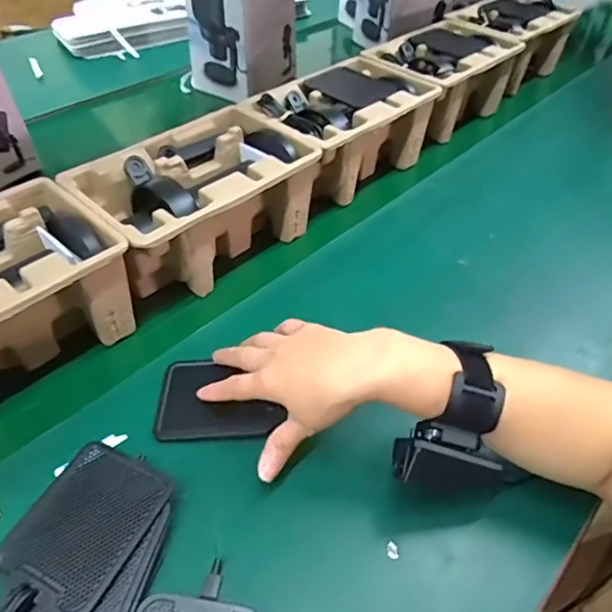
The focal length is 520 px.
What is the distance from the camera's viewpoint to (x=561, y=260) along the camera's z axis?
0.63 m

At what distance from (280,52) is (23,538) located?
79.4 centimetres

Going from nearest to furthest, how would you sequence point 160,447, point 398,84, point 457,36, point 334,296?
point 160,447, point 334,296, point 398,84, point 457,36

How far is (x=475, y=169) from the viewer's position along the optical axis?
71.0 centimetres

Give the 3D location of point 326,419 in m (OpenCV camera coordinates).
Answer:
(0.014, 0.077, 0.354)

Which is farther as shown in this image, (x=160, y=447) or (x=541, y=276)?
(x=541, y=276)

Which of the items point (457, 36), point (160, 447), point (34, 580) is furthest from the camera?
point (457, 36)

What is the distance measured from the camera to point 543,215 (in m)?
0.67

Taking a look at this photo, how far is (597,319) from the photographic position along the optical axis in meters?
0.53

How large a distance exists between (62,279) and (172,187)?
0.454 ft

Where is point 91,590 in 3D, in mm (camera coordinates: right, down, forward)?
(-131, 174, 323)

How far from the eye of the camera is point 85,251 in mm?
452

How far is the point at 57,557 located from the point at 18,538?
3.1cm

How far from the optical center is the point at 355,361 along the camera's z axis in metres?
0.34

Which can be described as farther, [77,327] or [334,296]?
[334,296]

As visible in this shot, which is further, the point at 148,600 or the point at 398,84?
the point at 398,84

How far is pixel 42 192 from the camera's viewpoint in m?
0.48

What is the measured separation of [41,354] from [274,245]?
0.920 ft

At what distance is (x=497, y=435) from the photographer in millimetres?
368

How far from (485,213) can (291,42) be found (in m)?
0.48

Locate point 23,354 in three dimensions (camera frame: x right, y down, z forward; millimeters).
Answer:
(-242, 42, 453)

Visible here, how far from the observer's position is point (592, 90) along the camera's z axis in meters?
1.04

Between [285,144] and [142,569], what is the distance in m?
0.42
